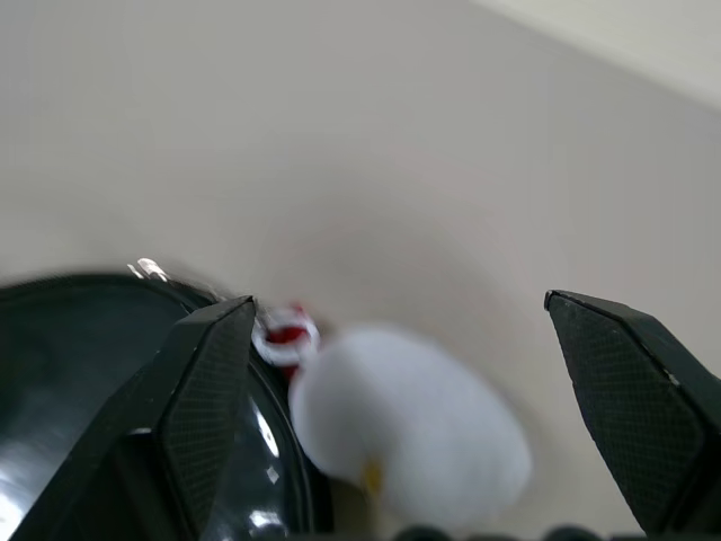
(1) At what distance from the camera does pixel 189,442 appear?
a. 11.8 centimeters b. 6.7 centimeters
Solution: b
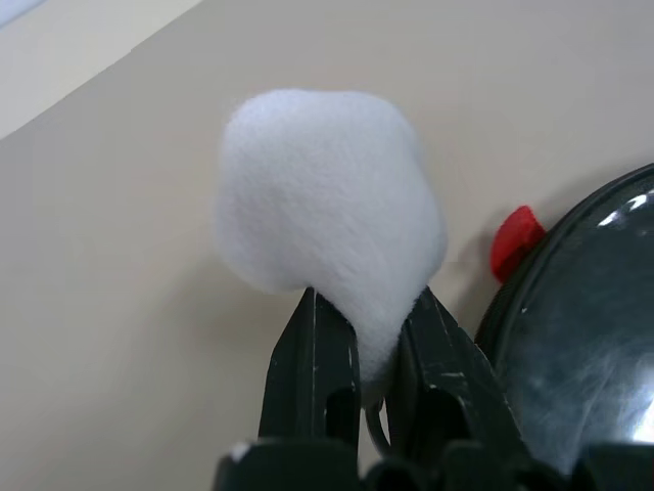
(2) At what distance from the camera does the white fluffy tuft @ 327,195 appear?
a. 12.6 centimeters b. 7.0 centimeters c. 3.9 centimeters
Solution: b
